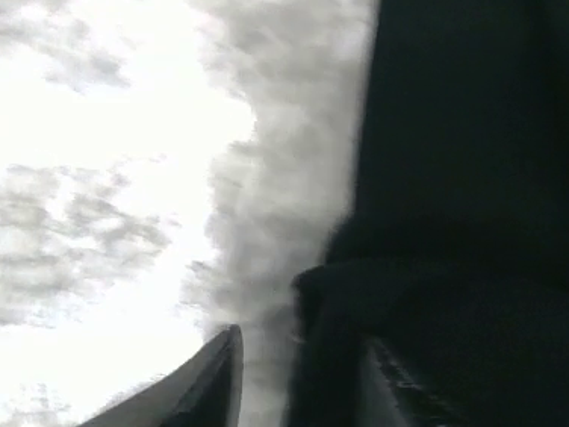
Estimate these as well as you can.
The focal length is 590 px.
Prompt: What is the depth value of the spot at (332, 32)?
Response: 0.154 m.

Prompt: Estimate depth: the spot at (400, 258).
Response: 0.153 m.

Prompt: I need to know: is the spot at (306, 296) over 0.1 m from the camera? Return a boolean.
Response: True

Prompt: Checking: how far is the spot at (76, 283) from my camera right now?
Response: 0.165 m.

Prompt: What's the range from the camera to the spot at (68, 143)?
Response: 0.160 m.

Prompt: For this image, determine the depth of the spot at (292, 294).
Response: 0.163 m.

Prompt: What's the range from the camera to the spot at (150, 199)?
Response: 0.161 m.

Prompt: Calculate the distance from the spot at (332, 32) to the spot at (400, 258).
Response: 0.060 m.

